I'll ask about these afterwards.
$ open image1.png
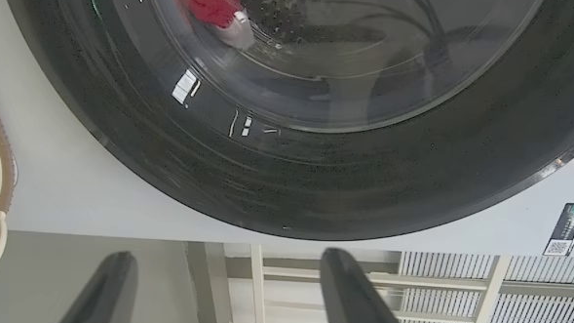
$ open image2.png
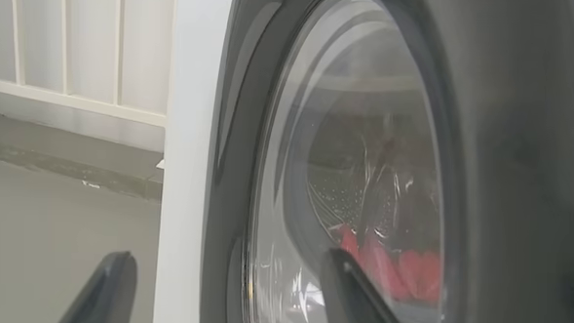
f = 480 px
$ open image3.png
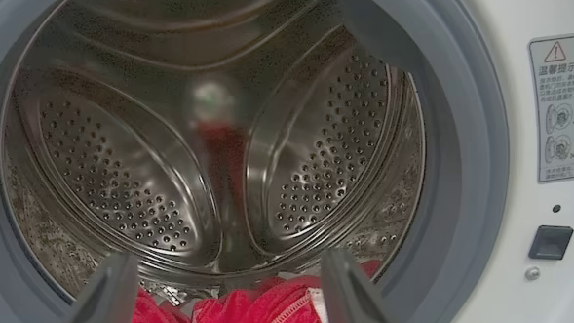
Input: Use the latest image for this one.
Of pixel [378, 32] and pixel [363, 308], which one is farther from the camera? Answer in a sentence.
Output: Comparing how far pixel [363, 308] and pixel [378, 32] are from the camera, the farther is pixel [378, 32].
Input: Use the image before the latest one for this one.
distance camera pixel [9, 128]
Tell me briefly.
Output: Measured from the camera, pixel [9, 128] is 156.1cm away.
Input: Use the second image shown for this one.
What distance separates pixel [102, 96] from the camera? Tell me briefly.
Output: Pixel [102, 96] appears at a camera distance of 145.8cm.
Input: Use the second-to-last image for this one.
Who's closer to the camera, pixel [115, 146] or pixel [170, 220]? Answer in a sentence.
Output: Of pixel [115, 146] and pixel [170, 220], the lower depth value goes to pixel [170, 220].
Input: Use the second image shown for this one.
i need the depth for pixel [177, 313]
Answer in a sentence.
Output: From where the picture was taken, pixel [177, 313] is about 57.8cm away.
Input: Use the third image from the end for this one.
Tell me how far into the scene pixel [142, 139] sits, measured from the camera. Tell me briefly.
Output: Pixel [142, 139] appears at a camera distance of 40.9cm.
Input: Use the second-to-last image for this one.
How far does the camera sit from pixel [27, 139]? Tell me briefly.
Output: The range from the camera to pixel [27, 139] is 150.3cm.
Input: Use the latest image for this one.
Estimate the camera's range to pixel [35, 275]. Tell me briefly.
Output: The picture puts pixel [35, 275] at a depth of 33.0cm.
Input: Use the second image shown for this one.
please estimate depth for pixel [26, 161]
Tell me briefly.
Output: Along the camera's viewing axis, pixel [26, 161] is 149.0cm out.
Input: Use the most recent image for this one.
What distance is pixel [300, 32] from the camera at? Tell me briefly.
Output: From the lens, pixel [300, 32] is about 56.2cm away.
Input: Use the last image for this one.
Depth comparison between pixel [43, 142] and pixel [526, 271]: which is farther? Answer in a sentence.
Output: Comparing how far pixel [43, 142] and pixel [526, 271] are from the camera, the farther is pixel [43, 142].
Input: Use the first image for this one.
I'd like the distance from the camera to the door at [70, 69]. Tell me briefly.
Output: The scene depth at the door at [70, 69] is 37.9cm.
